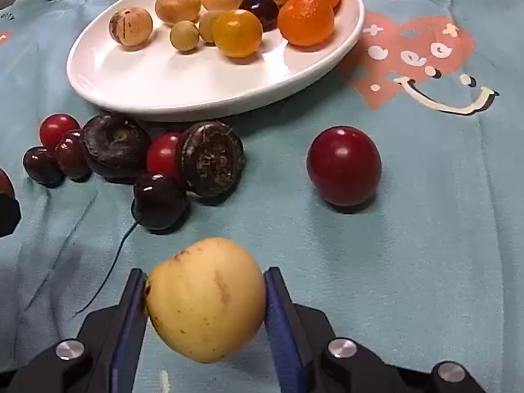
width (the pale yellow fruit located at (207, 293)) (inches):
1.4
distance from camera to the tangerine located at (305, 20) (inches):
9.8
